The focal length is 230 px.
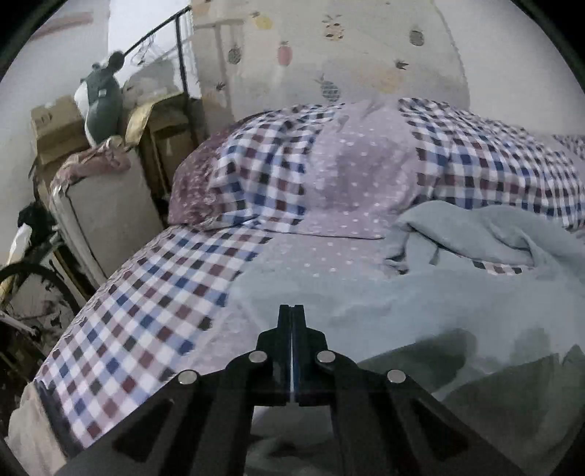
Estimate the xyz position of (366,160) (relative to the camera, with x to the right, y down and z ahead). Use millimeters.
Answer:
(142, -172, 367)

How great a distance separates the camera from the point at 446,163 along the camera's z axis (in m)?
0.324

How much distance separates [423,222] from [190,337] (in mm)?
391

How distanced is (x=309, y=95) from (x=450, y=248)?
0.765 meters

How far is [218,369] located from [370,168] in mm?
395

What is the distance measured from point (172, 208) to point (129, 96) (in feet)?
2.971

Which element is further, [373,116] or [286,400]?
[373,116]

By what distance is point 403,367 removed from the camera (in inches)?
7.02

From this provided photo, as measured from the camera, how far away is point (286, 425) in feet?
0.540

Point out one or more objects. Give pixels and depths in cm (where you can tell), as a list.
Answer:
- bicycle wheel [44,278]
- light blue garment [402,300]: 22.9 cm
- clothes rail [181,51]
- green T-shirt [493,384]
- plush toy [102,106]
- bed stand cardboard boxes [55,124]

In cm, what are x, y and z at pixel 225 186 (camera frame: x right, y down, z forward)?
(-13.4, -14.7, 45.6)

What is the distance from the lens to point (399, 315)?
218 millimetres

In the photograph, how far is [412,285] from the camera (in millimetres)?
234

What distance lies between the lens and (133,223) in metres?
0.754

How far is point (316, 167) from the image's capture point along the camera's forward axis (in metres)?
0.397

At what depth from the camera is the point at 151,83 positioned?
0.740 m

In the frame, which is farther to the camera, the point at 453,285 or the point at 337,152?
the point at 337,152
